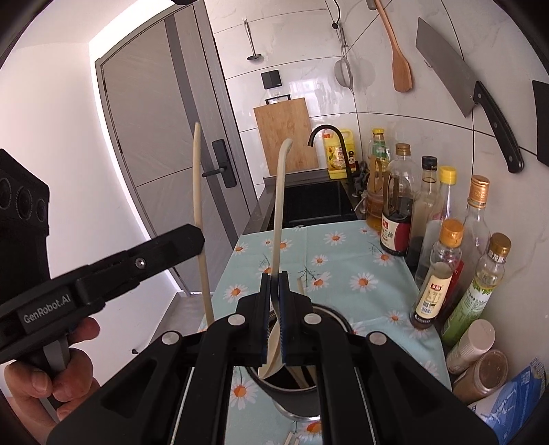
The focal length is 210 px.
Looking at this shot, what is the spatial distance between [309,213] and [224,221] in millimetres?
553

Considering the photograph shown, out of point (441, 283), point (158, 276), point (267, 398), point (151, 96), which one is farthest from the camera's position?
point (158, 276)

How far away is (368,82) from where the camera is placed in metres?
0.587

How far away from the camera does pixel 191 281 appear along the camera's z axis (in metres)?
1.669

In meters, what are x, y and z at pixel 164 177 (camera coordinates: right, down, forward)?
(-0.706, -0.297, 1.210)

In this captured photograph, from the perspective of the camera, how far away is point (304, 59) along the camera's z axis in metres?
0.779

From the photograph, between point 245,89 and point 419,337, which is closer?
point 419,337

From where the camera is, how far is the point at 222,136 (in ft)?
3.439

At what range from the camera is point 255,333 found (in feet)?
0.238

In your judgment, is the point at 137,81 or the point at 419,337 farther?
the point at 137,81

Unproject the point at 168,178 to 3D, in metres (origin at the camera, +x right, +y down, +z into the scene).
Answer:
(-0.674, -0.285, 1.211)

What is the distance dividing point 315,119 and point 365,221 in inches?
23.51

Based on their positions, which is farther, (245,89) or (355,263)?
(245,89)

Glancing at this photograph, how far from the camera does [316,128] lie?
0.779 metres

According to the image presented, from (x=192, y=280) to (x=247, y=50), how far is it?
5.588ft

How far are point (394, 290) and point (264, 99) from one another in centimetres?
97.1

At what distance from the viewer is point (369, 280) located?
0.413 m

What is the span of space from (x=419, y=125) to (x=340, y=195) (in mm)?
658

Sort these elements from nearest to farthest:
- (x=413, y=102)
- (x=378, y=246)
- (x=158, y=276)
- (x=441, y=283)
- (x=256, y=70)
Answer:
1. (x=441, y=283)
2. (x=413, y=102)
3. (x=378, y=246)
4. (x=256, y=70)
5. (x=158, y=276)

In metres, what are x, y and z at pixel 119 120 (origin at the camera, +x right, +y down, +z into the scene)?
(-1.043, -0.701, 1.011)

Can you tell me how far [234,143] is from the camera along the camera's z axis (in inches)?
41.57

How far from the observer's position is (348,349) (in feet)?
0.195
